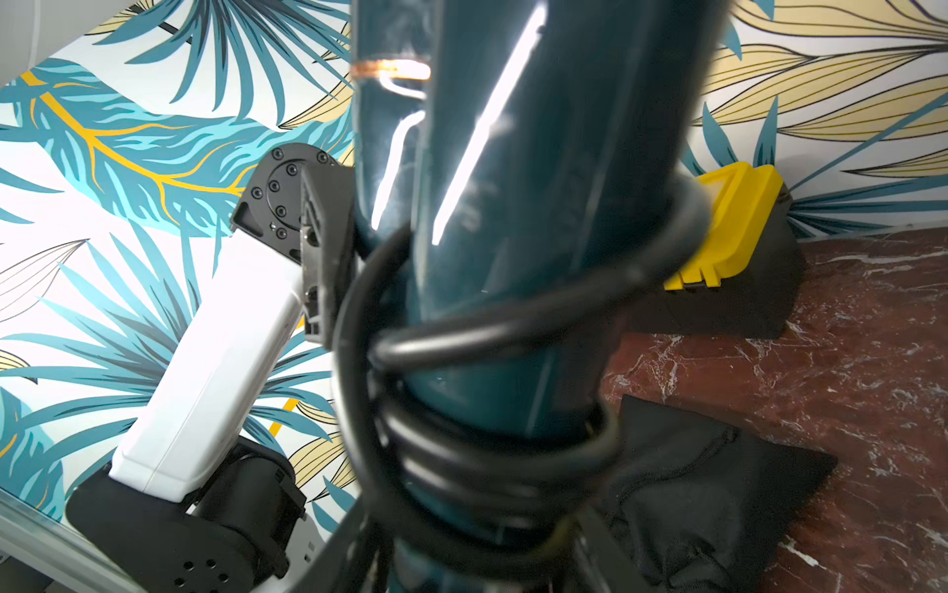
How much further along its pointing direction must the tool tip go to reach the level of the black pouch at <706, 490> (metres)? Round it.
Still 0.14 m.
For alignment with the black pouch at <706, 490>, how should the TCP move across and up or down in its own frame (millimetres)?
The gripper should go 226 mm to the right and 209 mm down.
